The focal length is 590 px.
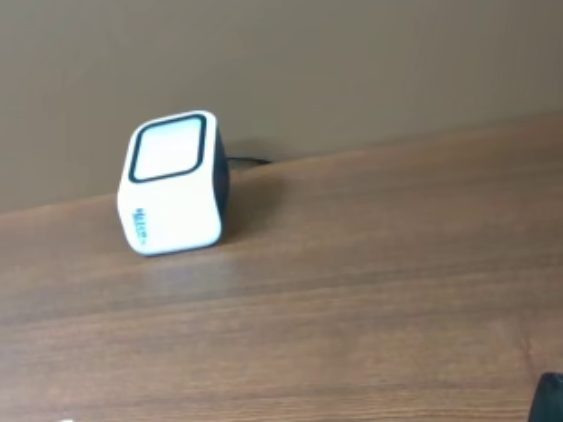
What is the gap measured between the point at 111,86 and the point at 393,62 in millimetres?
293

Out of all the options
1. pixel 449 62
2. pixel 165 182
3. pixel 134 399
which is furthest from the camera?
pixel 449 62

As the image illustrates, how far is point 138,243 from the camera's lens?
51.9 cm

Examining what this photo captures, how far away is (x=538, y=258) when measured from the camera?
1.319 feet

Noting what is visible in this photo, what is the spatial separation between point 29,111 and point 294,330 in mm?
420

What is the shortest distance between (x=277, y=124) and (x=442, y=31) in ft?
0.607

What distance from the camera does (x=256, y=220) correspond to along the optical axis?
542 mm

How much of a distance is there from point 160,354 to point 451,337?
192 mm

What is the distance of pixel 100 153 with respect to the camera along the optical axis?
0.654 m

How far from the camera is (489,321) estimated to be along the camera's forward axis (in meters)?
0.362

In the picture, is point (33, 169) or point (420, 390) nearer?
point (420, 390)

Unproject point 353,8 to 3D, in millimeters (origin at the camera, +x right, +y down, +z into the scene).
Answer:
(68, -192, 551)

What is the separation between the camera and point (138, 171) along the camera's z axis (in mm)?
526

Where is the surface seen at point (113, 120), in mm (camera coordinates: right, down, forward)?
(-185, -99, 631)

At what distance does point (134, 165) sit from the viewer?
53.1 cm

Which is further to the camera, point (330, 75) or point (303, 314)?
point (330, 75)

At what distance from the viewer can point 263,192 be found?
1.912 feet

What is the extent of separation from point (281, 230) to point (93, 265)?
0.589 ft

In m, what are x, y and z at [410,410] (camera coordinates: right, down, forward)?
(0.067, 0.105, 0.319)

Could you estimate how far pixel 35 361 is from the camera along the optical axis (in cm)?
43.1

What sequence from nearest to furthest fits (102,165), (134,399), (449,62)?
(134,399), (449,62), (102,165)

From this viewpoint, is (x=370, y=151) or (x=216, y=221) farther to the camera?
(x=370, y=151)

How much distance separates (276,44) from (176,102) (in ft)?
0.407
